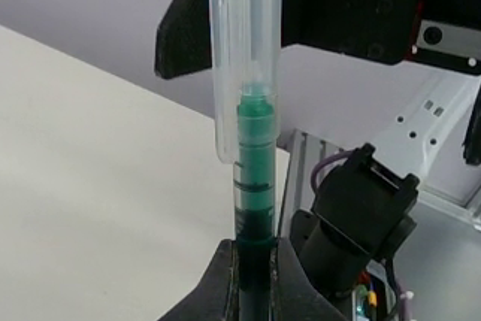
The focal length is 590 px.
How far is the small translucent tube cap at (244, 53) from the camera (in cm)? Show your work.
Physical size ≈ 1.3 cm
Endpoints: (212, 53), (277, 53)
Size in pixels = 277 - 212 = 65 px
Depth = focal length · physical size / size in pixels = 590 · 1.3 / 65 = 11.8 cm
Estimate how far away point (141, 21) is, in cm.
79.2
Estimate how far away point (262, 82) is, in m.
0.118
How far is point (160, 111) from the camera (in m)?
0.742
